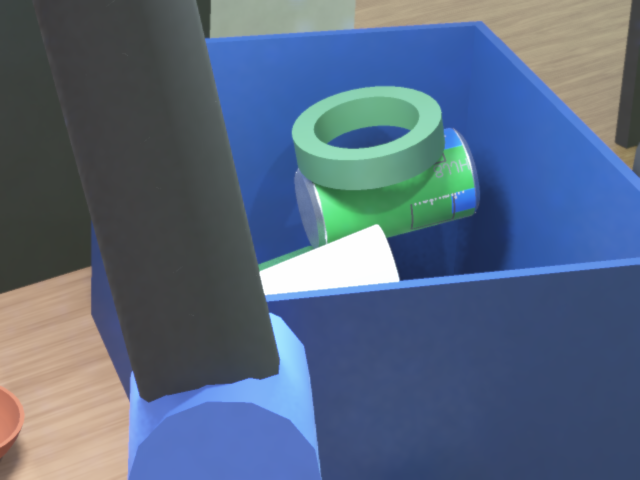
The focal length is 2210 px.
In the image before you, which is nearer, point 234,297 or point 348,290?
point 234,297

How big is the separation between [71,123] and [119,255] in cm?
7.2

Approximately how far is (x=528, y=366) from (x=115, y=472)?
1.048 feet

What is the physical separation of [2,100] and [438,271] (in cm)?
43.8

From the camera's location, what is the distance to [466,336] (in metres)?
1.308

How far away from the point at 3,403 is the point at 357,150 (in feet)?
0.984

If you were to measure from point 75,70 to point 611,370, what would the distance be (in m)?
0.446

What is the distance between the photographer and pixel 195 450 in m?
1.130

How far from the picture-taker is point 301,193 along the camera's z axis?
5.231 feet

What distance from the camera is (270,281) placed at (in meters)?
1.390

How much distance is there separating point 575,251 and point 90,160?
52.6cm

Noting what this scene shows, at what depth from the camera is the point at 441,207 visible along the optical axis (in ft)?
5.198

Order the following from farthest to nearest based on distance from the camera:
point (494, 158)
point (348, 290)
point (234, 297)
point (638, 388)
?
point (494, 158), point (638, 388), point (348, 290), point (234, 297)

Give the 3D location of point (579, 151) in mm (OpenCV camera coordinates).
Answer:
(176, -60, 1501)

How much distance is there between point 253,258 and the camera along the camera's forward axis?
1.138m

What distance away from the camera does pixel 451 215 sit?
5.233 ft

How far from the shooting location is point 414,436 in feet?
4.363

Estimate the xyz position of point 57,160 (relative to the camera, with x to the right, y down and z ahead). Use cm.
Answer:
(-23.7, -7.2, 200.0)

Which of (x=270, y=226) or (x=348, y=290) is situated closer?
(x=348, y=290)

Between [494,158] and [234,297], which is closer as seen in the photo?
[234,297]

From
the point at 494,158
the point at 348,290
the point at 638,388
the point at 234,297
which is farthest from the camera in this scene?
the point at 494,158

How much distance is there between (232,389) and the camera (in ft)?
3.706

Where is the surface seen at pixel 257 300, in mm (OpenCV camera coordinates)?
(-32, 31, 1138)
